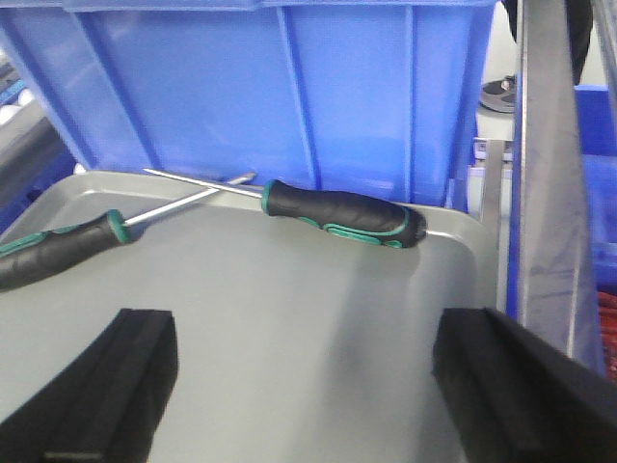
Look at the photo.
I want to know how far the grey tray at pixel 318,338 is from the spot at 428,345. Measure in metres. 0.062
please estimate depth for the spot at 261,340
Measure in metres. 0.283
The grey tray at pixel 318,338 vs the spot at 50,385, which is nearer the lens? spot at 50,385
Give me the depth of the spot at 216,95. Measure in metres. 0.306
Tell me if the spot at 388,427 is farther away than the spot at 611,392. yep
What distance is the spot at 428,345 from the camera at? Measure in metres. 0.265
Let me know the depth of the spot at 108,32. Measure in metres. 0.295
